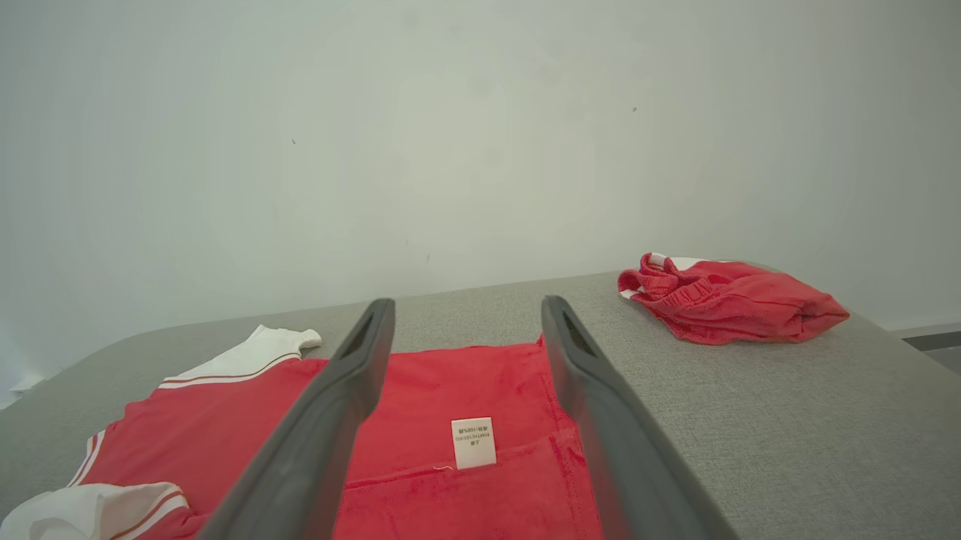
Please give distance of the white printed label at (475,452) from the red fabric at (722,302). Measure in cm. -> 24.1
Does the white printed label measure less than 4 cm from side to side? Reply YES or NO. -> YES
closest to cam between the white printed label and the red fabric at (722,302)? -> white printed label
